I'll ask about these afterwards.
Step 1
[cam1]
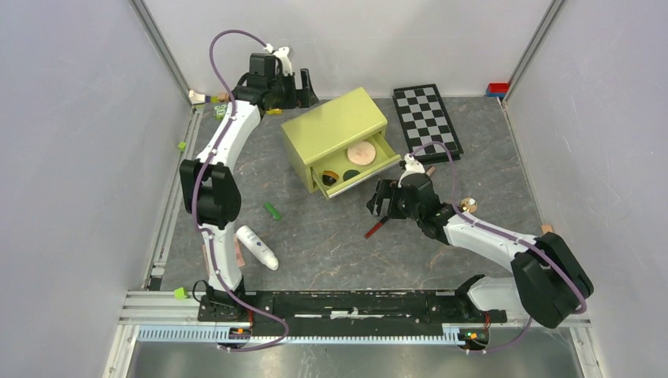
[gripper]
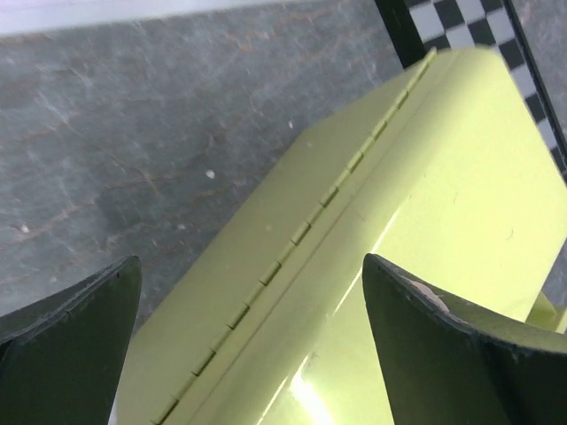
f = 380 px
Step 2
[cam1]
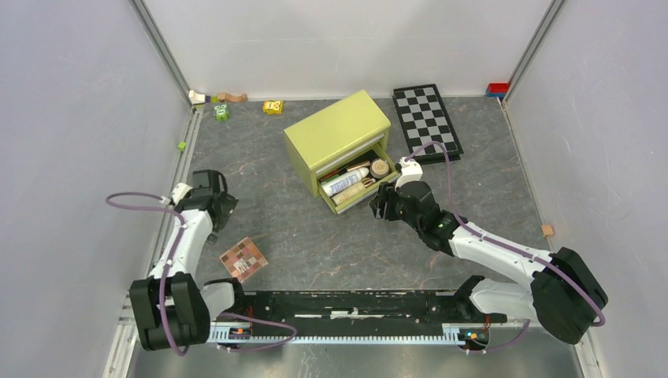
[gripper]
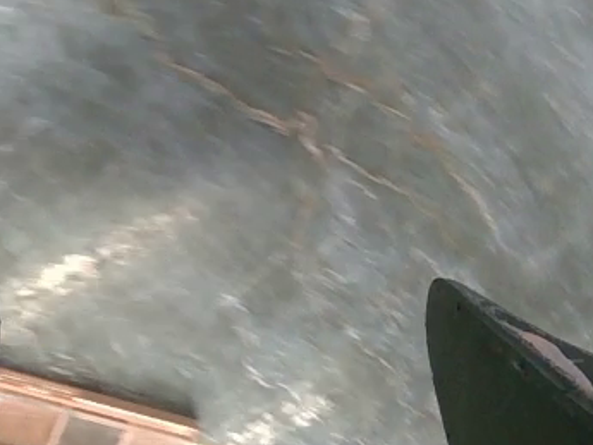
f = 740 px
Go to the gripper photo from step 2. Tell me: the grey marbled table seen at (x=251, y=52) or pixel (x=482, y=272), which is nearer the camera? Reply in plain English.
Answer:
Between the grey marbled table seen at (x=251, y=52) and pixel (x=482, y=272), the one that comes first in depth is the grey marbled table seen at (x=251, y=52).
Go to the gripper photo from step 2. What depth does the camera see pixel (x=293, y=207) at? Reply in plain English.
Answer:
Pixel (x=293, y=207) lies at roughly 8.1 in from the camera.
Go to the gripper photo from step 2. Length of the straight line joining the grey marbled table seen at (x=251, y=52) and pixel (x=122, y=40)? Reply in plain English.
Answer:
The vector from the grey marbled table seen at (x=251, y=52) to pixel (x=122, y=40) has a length of 1.3 in.
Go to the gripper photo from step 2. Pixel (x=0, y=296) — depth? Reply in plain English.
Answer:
The estimated depth of pixel (x=0, y=296) from the camera is 7.5 in.
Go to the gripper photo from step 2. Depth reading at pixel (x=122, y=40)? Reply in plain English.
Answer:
Relative to the camera, pixel (x=122, y=40) sits at a depth of 6.9 in.
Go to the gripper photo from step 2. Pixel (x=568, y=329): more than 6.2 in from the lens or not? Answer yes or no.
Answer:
yes
